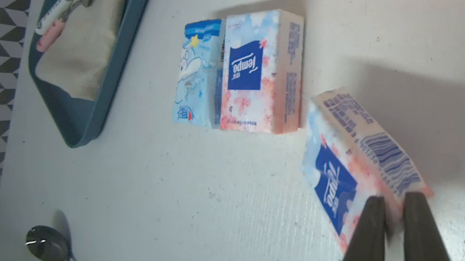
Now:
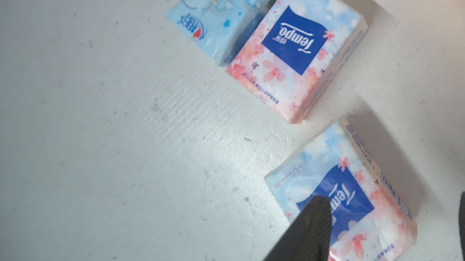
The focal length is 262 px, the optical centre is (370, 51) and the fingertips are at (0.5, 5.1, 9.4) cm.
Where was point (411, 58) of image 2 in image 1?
[348, 12]
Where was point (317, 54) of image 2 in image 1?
[262, 64]
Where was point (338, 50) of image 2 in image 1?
[276, 50]
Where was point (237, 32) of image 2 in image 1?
[210, 95]
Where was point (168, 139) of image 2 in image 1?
[228, 212]
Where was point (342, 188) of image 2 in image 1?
[329, 167]
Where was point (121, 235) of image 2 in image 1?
out of view
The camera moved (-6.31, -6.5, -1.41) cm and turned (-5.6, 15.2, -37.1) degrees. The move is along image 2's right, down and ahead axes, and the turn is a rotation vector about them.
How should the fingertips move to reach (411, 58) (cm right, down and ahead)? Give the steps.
Same point in image 1: (348, 12)
Lens distortion: small
Without the rotation = (348, 12) rotated by (5.6, -15.2, 37.1) degrees = (318, -44)
Disparity in y = -44 − 58 = -102 px
Pixels from centre = -44 − 51 = -95 px
Depth = (focal length × move down − pixels from centre × move ahead) / disparity = (262 × (-6.5) − (-95) × (-1.41)) / (-102) = (-1703 − 133.95) / (-102) = -1836.95 / (-102) = 18.0 cm
Right of the camera = (x − centre x) × depth / focal length = (411 − 370) × 18.0 / 262 = 2.8 cm
Down from the camera = (y − centre y) × depth / focal length = (58 − 51) × 18.0 / 262 = 0.5 cm
Offset = (right, down, depth) − fingertips = (2.8, 0.5, 18.0) − (0.5, 5.1, 9.4) = (2.3, -4.6, 8.6) cm
Is that point where the fingertips would close? no
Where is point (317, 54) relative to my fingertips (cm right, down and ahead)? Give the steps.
Same point in image 1: (262, 64)
Lens distortion: small
Without the rotation = (262, 64) rotated by (5.6, -15.2, 37.1) degrees = (198, -64)
Disparity in x = 198 − 317 = -119 px
Pixels from centre = 198 − 370 = -172 px
Depth = (focal length × move right − pixels from centre × move ahead) / disparity = (262 × (-6.31) − (-172) × (-1.41)) / (-119) = (-1653.22 − 242.52) / (-119) = -1895.74 / (-119) = 15.9 cm
Right of the camera = (x − centre x) × depth / focal length = (317 − 370) × 15.9 / 262 = -3.2 cm
Down from the camera = (y − centre y) × depth / focal length = (54 − 51) × 15.9 / 262 = 0.2 cm
Offset = (right, down, depth) − fingertips = (-3.2, 0.2, 15.9) − (0.5, 5.1, 9.4) = (-3.7, -4.9, 6.5) cm
Is that point where the fingertips would close? no
